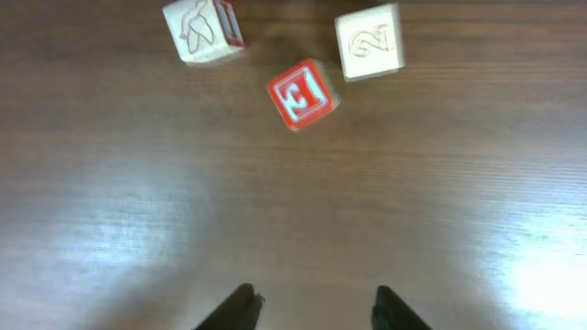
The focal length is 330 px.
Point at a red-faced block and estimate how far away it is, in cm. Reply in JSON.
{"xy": [303, 95], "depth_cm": 18.4}
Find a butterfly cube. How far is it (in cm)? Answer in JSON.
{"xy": [368, 28], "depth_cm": 16.8}
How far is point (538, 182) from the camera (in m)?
0.204
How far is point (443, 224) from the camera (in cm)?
22.4
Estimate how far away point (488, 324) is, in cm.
24.1
